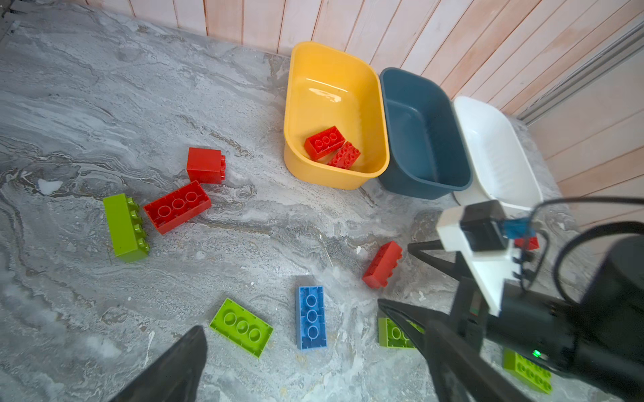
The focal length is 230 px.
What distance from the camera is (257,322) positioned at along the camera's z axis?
257 millimetres

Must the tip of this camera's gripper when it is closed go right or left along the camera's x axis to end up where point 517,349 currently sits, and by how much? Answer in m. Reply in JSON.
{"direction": "right", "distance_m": 0.176}

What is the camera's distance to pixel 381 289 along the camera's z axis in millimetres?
328

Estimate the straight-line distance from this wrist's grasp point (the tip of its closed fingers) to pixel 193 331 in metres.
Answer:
0.05

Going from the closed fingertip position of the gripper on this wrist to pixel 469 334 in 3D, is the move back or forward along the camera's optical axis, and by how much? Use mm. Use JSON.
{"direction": "forward", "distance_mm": 105}

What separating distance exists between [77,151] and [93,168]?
0.03 m

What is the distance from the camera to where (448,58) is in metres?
0.53

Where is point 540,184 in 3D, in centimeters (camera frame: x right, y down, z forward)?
(56.3, -4.8, 56.6)

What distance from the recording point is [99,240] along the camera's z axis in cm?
24.9

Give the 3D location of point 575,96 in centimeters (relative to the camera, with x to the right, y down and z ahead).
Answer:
(69.4, -27.2, 60.3)

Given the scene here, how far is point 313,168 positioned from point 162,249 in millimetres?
204

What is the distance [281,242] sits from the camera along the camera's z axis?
0.31 metres

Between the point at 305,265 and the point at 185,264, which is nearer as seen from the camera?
the point at 185,264

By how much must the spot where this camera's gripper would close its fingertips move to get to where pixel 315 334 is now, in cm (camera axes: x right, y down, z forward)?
(-0.1, 9.0, 16.7)

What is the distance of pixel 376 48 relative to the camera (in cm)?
49.4

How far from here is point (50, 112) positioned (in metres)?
0.28

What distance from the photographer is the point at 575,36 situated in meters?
0.51

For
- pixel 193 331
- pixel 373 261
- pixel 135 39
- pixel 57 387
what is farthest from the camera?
pixel 135 39

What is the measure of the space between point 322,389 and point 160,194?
296mm

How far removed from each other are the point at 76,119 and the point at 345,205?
378mm

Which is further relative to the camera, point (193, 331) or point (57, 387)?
point (57, 387)

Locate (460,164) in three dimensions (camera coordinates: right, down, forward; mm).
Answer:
(260, -69, 406)

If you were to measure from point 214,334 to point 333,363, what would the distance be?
0.467ft

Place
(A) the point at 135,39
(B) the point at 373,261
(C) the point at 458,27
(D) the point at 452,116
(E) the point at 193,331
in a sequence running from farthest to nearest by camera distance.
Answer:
(C) the point at 458,27, (D) the point at 452,116, (A) the point at 135,39, (B) the point at 373,261, (E) the point at 193,331

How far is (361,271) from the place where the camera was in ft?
1.08

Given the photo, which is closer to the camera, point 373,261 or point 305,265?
point 305,265

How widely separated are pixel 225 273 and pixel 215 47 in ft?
1.24
